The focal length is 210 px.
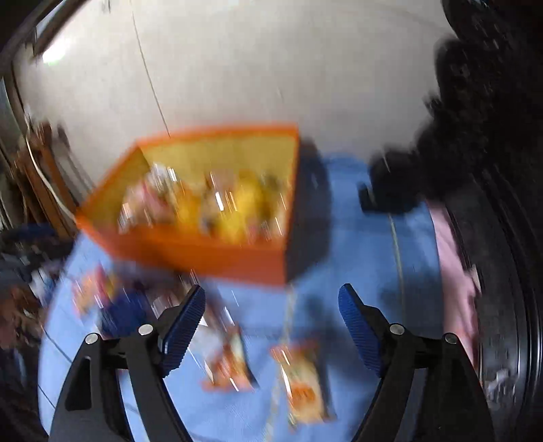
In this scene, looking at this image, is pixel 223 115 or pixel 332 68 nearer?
pixel 332 68

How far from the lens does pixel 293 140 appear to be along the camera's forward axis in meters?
0.306

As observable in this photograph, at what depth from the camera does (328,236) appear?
0.302m

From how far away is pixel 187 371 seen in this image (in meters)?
0.205

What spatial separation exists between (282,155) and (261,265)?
0.688 feet

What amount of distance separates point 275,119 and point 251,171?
10.7 centimetres

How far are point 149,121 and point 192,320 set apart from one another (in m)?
0.422

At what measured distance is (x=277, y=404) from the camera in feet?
0.582

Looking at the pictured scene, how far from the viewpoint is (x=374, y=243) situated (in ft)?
0.946

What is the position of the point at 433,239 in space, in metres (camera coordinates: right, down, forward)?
(0.266, 0.012, 0.270)

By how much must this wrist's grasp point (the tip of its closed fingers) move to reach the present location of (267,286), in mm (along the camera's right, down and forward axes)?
(-8, 32, 129)

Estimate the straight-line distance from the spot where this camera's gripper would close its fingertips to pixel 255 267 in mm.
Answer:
85

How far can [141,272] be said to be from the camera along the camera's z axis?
29.2 cm

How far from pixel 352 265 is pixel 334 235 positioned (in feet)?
0.178

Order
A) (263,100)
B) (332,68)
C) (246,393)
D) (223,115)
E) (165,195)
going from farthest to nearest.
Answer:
1. (165,195)
2. (223,115)
3. (263,100)
4. (332,68)
5. (246,393)

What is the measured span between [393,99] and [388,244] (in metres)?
0.230

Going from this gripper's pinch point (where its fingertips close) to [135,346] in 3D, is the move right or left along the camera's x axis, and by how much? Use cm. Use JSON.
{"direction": "left", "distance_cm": 5.2}

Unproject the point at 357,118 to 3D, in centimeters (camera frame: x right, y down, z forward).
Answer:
(13.6, -18.1, 27.9)

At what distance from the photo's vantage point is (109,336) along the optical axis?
19.5cm

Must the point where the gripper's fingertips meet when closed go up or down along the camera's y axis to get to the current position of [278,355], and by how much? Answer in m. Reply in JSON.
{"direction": "down", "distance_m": 0.107}

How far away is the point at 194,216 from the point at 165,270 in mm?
96

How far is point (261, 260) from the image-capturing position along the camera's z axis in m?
0.196

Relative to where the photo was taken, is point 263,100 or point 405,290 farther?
point 263,100

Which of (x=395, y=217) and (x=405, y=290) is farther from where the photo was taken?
(x=395, y=217)

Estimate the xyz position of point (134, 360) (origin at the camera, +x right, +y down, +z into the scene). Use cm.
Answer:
(-4.7, 4.3, 4.9)

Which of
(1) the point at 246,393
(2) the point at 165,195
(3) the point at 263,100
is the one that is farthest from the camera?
(2) the point at 165,195

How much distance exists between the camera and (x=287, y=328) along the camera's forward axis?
233mm
